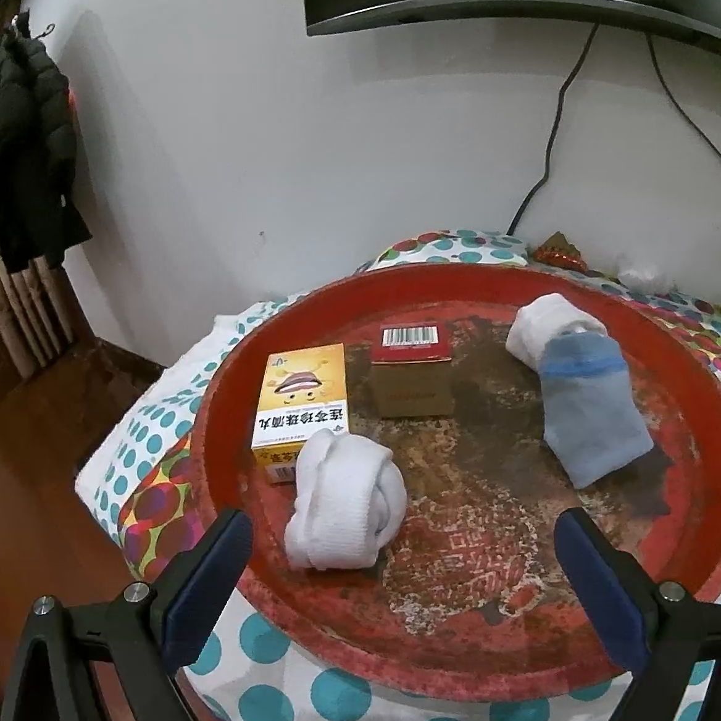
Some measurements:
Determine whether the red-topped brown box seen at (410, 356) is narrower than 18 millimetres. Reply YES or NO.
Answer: NO
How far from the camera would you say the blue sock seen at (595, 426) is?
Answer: 168 millimetres
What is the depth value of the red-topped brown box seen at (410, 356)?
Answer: 204 millimetres
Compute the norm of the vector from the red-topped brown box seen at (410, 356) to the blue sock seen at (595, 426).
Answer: 103 millimetres
